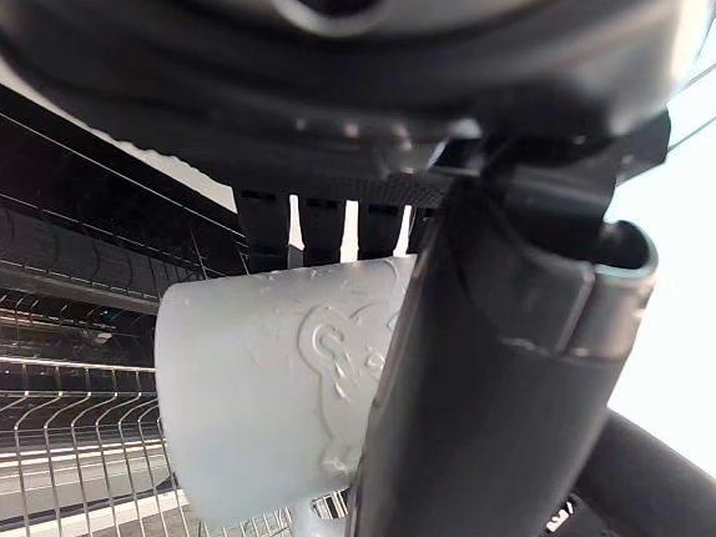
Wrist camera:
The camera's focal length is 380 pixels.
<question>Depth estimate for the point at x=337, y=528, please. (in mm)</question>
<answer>111 millimeters.</answer>
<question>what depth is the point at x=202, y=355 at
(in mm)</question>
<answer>100 millimeters.</answer>
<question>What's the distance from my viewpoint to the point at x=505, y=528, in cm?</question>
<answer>6.1 centimeters.</answer>
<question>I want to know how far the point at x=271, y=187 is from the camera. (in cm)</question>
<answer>9.4 centimeters.</answer>
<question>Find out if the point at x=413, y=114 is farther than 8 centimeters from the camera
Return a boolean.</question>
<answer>False</answer>
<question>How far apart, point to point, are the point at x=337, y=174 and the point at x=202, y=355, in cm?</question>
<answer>6.4 centimeters.</answer>
